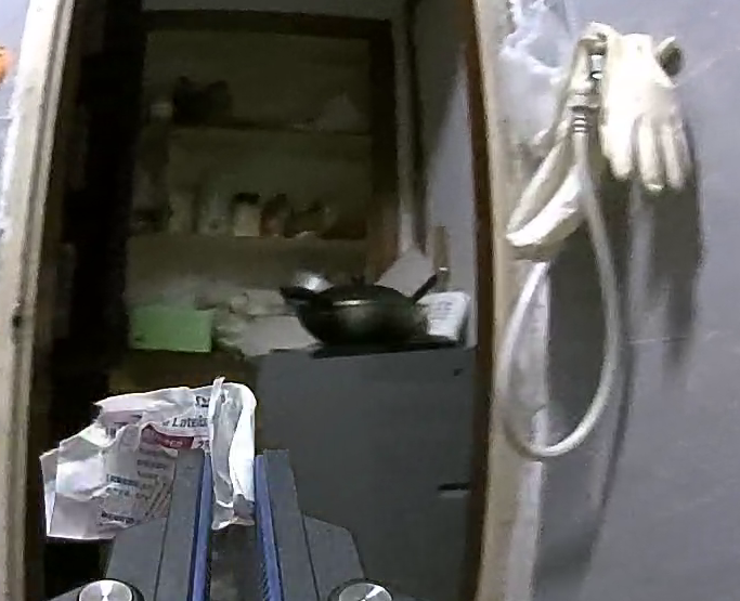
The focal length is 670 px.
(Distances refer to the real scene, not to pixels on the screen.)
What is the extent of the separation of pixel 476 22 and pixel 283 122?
128.3cm

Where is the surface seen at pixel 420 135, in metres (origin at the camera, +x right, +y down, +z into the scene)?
(0.176, -0.526, 2.113)

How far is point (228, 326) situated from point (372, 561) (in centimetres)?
101.6

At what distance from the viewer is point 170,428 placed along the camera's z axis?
131 mm

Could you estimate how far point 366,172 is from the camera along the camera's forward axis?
2252mm

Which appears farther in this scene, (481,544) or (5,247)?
(481,544)

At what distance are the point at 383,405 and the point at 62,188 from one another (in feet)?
2.273

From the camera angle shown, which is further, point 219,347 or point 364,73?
point 364,73

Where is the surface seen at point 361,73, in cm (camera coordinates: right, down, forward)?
(-0.9, -81.1, 230.1)

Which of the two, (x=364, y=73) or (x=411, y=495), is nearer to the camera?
(x=411, y=495)

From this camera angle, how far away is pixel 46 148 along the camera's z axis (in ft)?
2.813

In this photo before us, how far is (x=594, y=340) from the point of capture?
886 mm

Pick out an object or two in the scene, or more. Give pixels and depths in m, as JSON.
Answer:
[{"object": "crumpled white printed wrapper", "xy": [135, 457], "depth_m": 0.129}]

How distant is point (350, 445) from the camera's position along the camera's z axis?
1220 mm

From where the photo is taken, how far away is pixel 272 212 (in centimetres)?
218.1

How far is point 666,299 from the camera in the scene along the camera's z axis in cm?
76.7

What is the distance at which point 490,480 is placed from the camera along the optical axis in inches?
36.65

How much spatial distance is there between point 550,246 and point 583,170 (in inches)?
4.06
